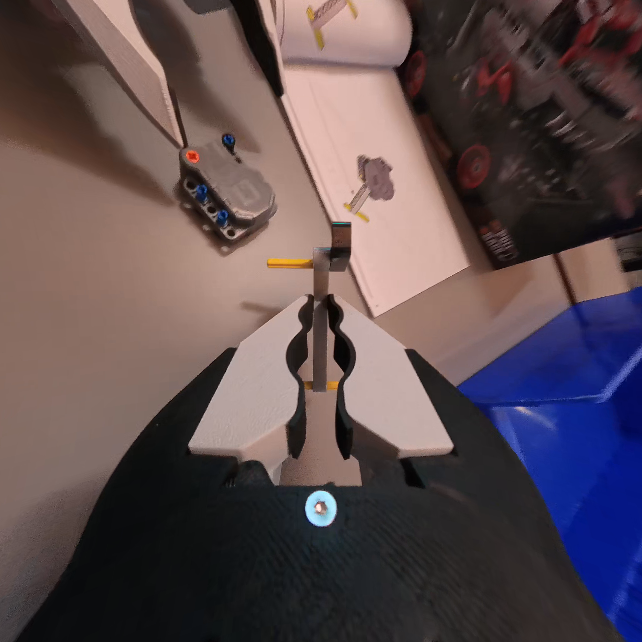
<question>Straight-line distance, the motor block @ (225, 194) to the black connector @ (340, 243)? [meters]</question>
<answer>0.078 meters</answer>
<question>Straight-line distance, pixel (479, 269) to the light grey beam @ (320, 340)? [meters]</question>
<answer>0.212 meters</answer>
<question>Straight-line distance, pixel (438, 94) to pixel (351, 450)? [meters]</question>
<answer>0.297 meters</answer>
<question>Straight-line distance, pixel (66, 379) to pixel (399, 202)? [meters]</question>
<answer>0.252 meters</answer>
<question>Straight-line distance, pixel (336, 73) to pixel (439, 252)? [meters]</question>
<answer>0.170 meters</answer>
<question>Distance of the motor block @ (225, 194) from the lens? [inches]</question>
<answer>5.8 inches</answer>
